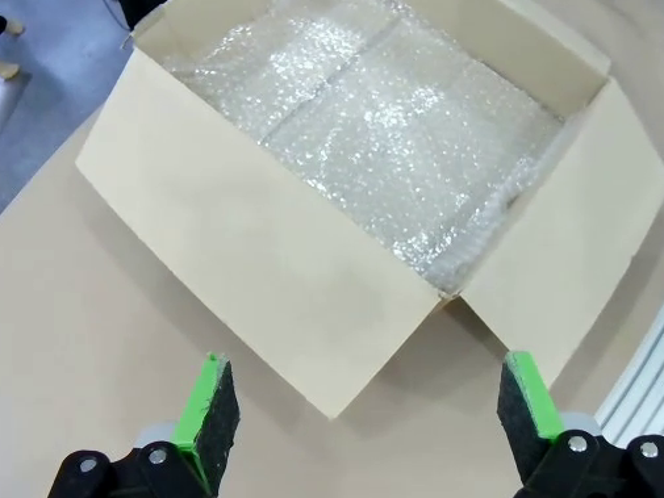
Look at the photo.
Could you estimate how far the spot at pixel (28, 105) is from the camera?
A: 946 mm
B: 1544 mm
B: 1544 mm
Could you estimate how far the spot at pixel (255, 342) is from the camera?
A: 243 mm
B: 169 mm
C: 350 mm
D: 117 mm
C: 350 mm
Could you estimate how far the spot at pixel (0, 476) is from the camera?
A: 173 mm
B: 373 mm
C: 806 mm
B: 373 mm
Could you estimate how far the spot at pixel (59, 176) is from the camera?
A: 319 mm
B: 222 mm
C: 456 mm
C: 456 mm
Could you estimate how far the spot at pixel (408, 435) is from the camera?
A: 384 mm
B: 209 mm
A: 384 mm
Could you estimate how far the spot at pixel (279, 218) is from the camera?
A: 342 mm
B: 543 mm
A: 342 mm
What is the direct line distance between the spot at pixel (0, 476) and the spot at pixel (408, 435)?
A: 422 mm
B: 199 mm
A: 422 mm
